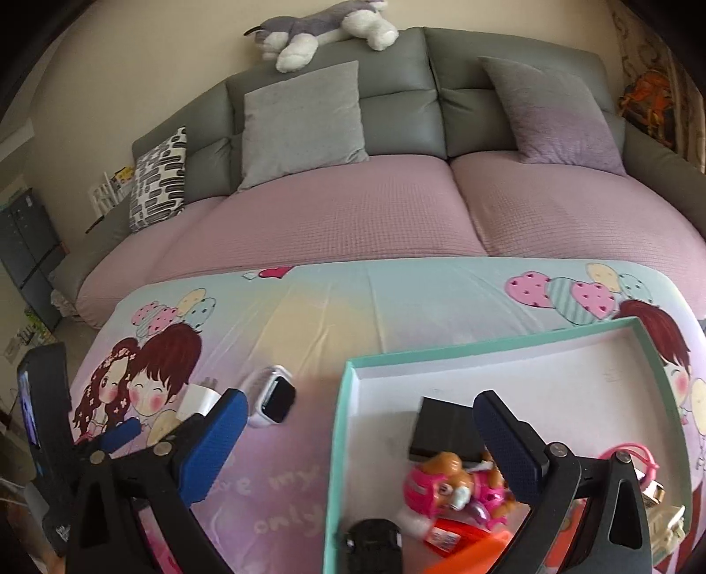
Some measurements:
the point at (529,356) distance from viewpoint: 19.9 centimetres
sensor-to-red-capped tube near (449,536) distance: 11.5 centimetres
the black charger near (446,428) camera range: 15.8 centimetres
